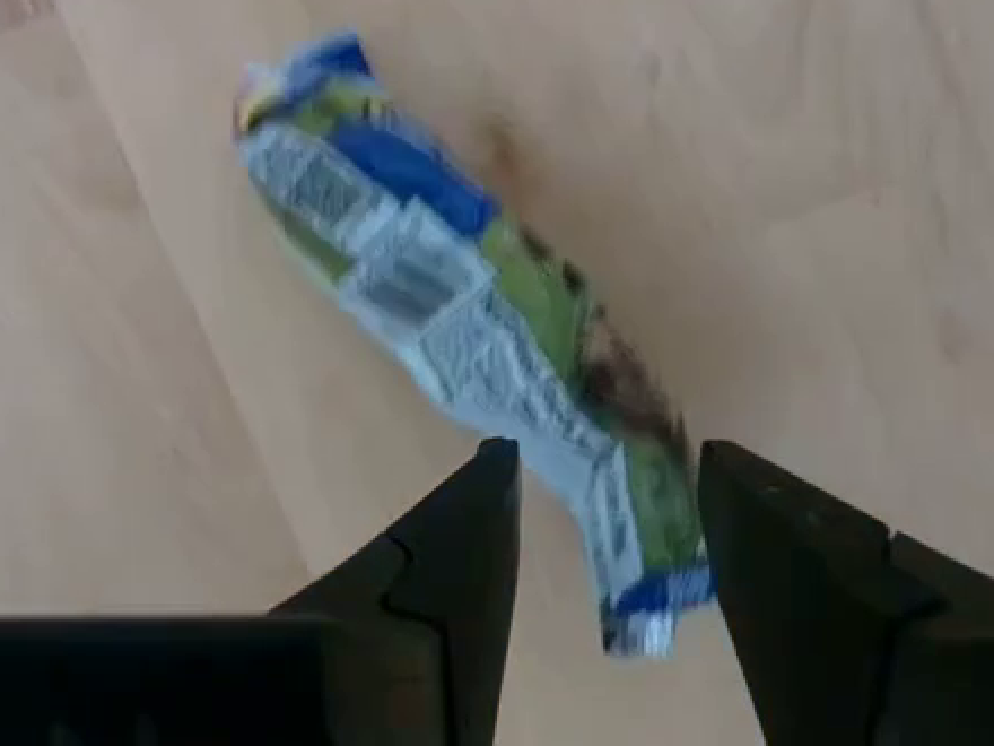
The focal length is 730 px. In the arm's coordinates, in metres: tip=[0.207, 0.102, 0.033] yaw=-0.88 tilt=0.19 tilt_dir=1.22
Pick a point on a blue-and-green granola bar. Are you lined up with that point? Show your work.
Blue-and-green granola bar: at (471, 340)
Going straight down, the gripper lands at: (613, 443)
Gap right in the picture ≈ -0.024 m
Gap up in the picture ≈ 0.017 m
Picture right, in the arm's axes = (cos(yaw), sin(yaw)) = (cos(-0.88), sin(-0.88)) = (0.637, -0.771)
Picture up, in the arm's axes = (-sin(yaw), cos(yaw)) = (0.771, 0.637)
Move = gap right × picture right + gap up × picture up = -0.024 × (0.637, -0.771) + 0.017 × (0.771, 0.637) = (-0.002, 0.029) m
Target = tip + move = (0.207, 0.102) + (-0.002, 0.029) = (0.205, 0.131) m
Length of the move = √((-0.002)² + 0.029²) = 0.029 m
Lined up (within 0.02 m)? 0.029 ≥ 0.02, so no
